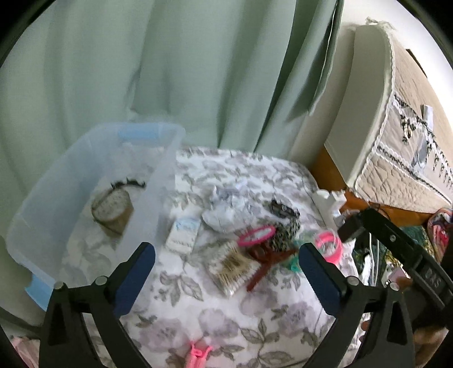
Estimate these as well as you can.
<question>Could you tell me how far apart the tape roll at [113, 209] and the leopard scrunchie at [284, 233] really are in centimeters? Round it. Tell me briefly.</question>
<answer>Around 31 centimeters, point to point.</answer>
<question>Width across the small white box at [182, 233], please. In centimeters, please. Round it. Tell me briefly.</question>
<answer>5 centimeters or so.</answer>
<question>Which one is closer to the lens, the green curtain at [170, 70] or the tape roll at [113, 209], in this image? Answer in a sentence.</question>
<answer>The tape roll is closest.</answer>
